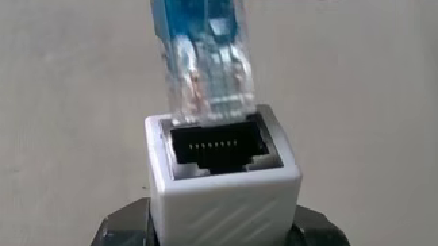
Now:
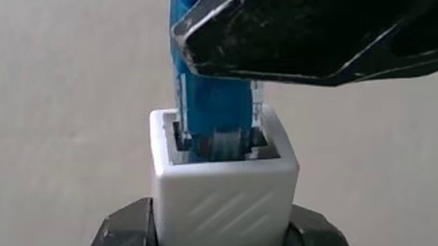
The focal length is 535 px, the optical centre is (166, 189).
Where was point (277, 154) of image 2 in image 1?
moved
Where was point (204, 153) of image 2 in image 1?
moved
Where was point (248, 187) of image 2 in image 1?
moved
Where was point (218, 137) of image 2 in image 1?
moved
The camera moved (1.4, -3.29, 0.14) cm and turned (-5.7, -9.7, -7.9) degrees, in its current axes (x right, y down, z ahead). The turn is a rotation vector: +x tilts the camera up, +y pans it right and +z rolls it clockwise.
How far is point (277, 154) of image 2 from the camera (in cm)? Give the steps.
Same point in image 1: it moved, so can't triangulate
Estimated depth ≈ 7.8 cm
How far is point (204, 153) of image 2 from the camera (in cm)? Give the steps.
Same point in image 1: it moved, so can't triangulate
Estimated depth ≈ 7.7 cm
